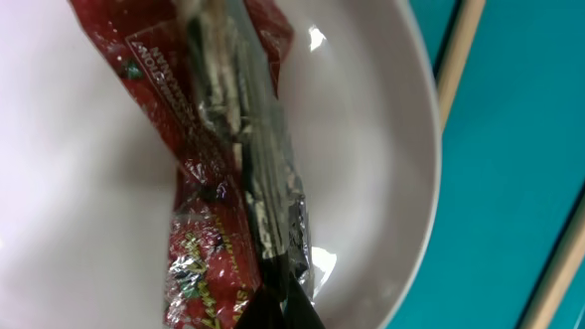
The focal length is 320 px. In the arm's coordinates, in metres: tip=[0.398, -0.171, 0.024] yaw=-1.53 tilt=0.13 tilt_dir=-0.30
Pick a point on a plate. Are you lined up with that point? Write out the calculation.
Plate: pixel (69, 163)
Spot straight below the gripper: (275, 251)
Error right in the picture: about -0.066 m
Error up in the picture: about 0.034 m
Picture right, in the arm's axes = (cos(yaw), sin(yaw)) = (cos(-1.53), sin(-1.53)) = (0.041, -0.999)
Picture up, in the arm's axes = (-sin(yaw), cos(yaw)) = (0.999, 0.041)
Move = error right * picture right + error up * picture up = -0.066 * (0.041, -0.999) + 0.034 * (0.999, 0.041) = (0.031, 0.067) m
Target = tip + move = (0.398, -0.171) + (0.031, 0.067) = (0.429, -0.104) m
Distance to move = sqrt(0.031^2 + 0.067^2) = 0.074 m
Lined up (within 0.02 m)? 0.074 >= 0.02, so no
